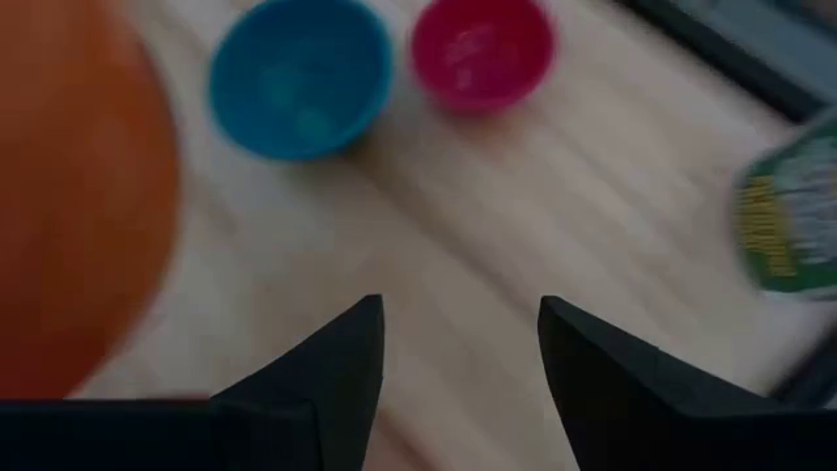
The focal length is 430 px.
For the red bowl near <484, 47>, the stationary target, which direction must the blue bowl near <301, 73> be moved horizontally in the image?
A: left
B: right
B: right

From the green label, is the red bowl near <484, 47> down or up in the frame?
A: down
B: up
B: up

Ignoring horizontal offset, is the blue bowl near <301, 73> down or up from the green label in the frame?
A: down
B: up
B: up

Are the parallel jaws to the right of the green label?
A: Yes
B: No
B: No

Is the blue bowl near <301, 73> closer to the camera than the green label? Choose closer if so, farther if not.
A: farther
B: closer
A: farther

